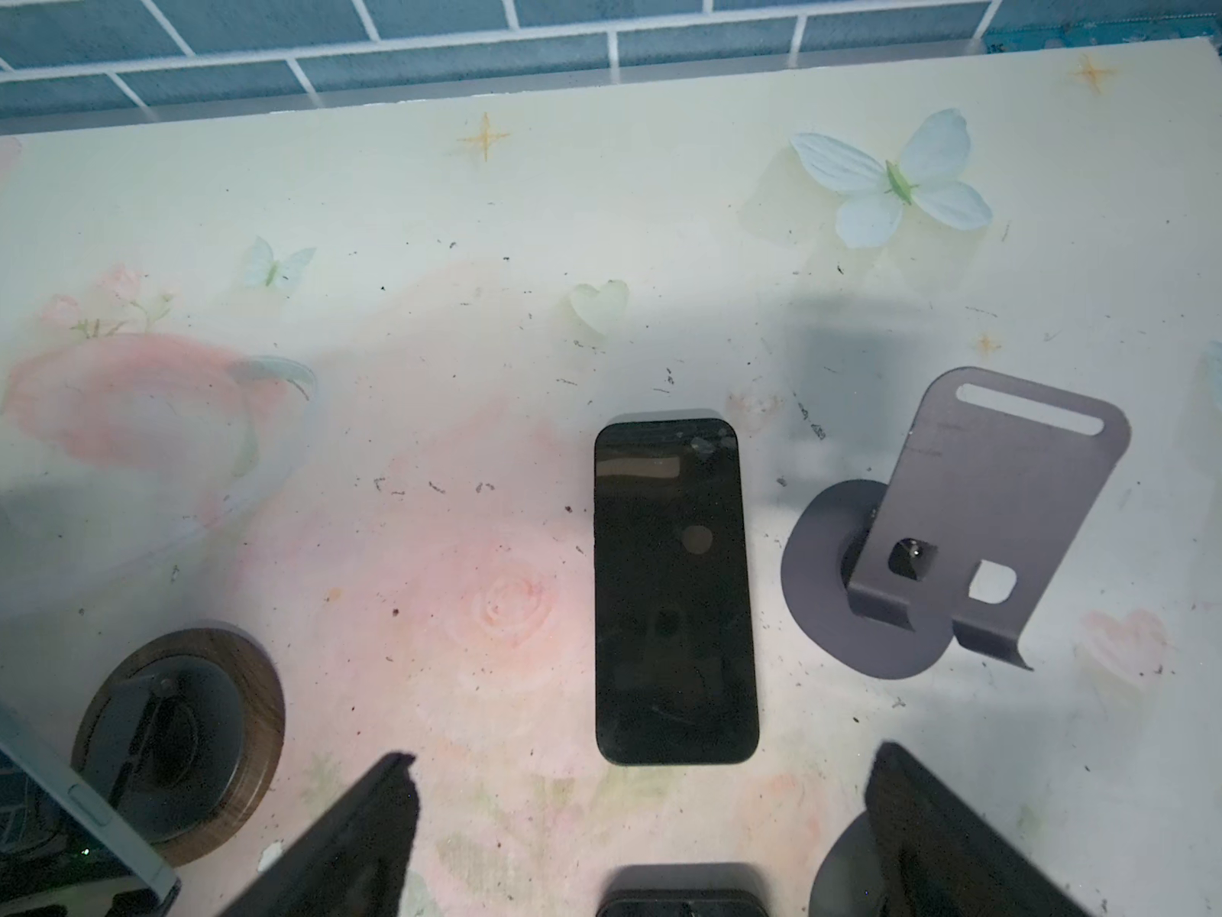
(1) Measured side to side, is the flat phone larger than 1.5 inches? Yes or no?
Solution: yes
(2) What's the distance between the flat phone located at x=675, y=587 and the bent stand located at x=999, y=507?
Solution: 5.1 inches
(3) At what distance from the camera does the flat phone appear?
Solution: 9.5 inches
